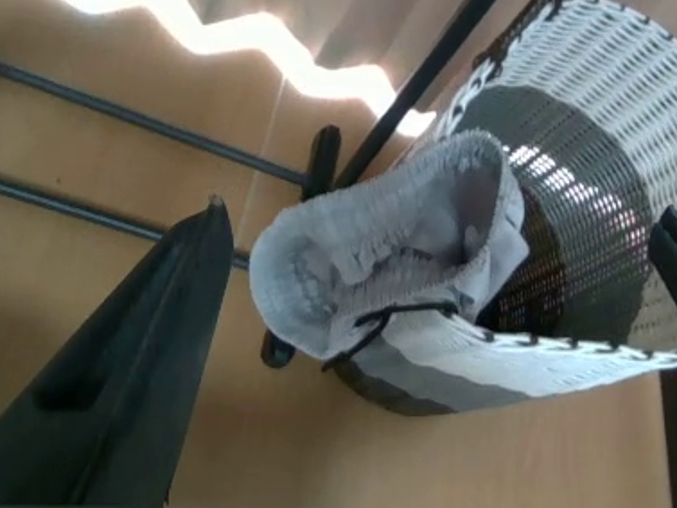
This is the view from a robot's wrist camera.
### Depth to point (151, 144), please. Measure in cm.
78 centimetres

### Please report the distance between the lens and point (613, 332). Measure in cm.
64 centimetres

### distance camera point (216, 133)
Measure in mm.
826 millimetres

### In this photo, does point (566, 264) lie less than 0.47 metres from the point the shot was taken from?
no

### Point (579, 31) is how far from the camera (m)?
0.59 metres

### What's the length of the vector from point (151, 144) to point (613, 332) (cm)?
62 centimetres

